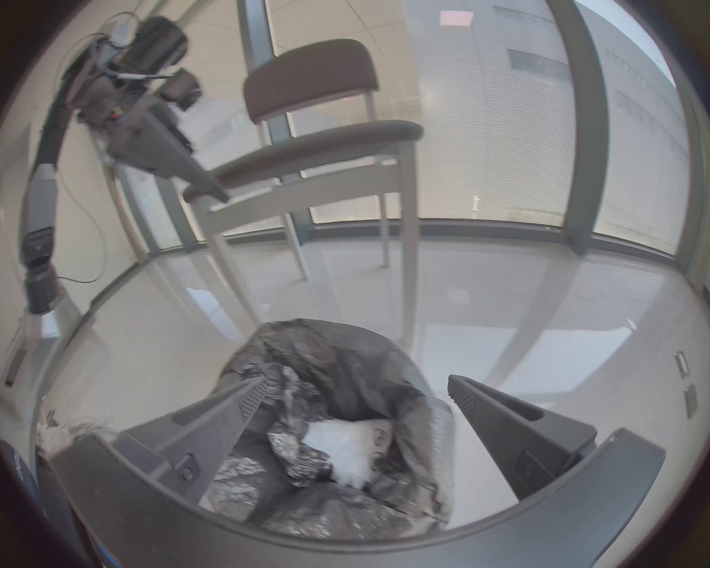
Guess how far the spot at (520, 367) is from the lens.
(1) 0.46 m
(2) 0.33 m
Answer:
(2)
How much farther into the scene does the spot at (410, 206) lie than the spot at (278, 383)?
(1) 0.06 m
(2) 0.04 m
Answer:
(1)
For this photo, is the spot at (227, 168) or the spot at (335, 125) closer to the camera?
(1) the spot at (227, 168)
(2) the spot at (335, 125)
Answer:
(1)
Depth reading at the spot at (439, 269)?
(1) 0.43 m
(2) 1.06 m
(3) 0.67 m
(4) 0.27 m
Answer:
(3)
What's the length of the vector from the spot at (410, 206) to the spot at (493, 155)?
(1) 0.80 m
(2) 1.51 m
(3) 0.42 m
Answer:
(1)
